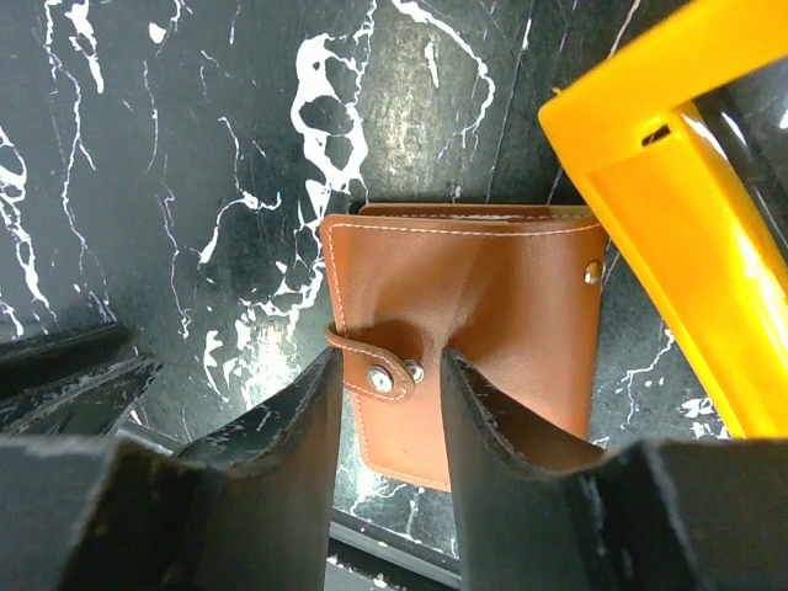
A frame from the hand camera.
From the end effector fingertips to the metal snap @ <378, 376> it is 8 mm.
